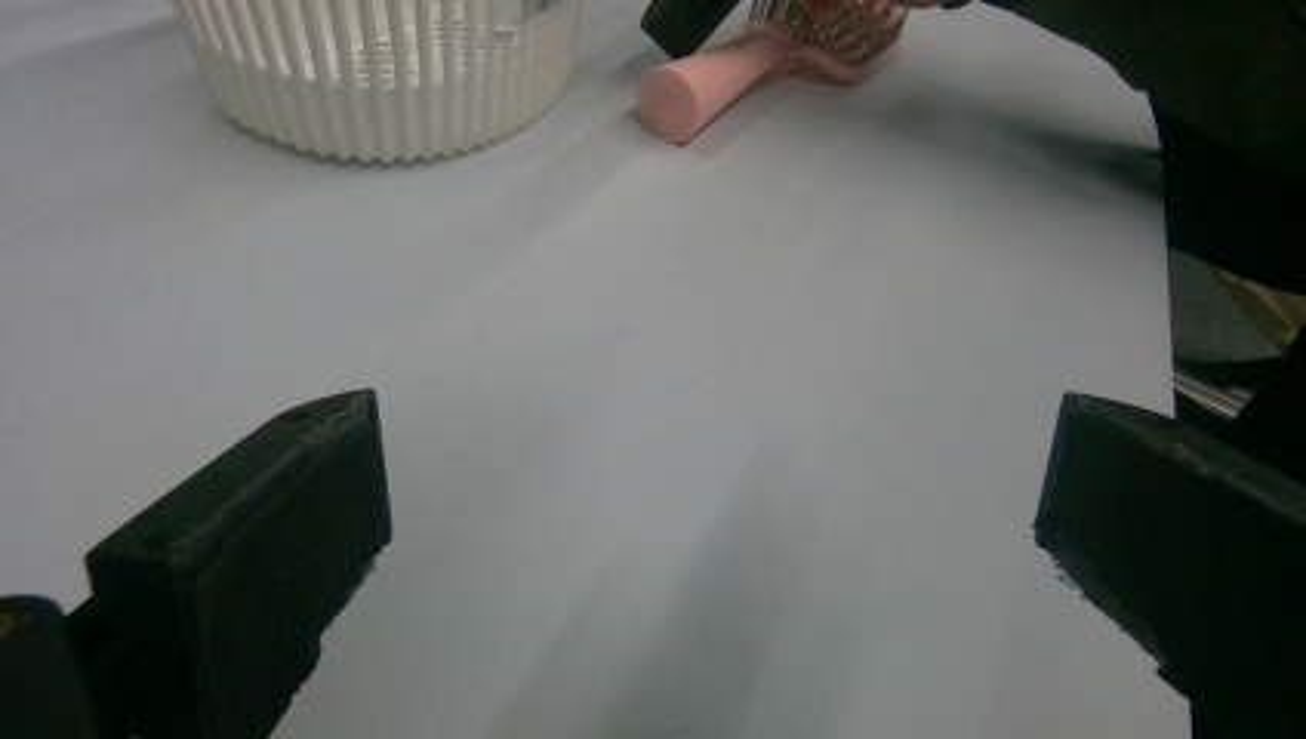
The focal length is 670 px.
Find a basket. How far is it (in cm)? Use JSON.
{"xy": [368, 81], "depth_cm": 21.1}
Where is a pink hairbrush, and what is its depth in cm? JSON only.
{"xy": [833, 38], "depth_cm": 34.4}
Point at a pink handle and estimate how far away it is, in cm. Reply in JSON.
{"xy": [691, 87], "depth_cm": 26.9}
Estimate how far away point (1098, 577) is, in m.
0.080
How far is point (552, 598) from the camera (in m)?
0.152
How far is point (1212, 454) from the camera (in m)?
0.069
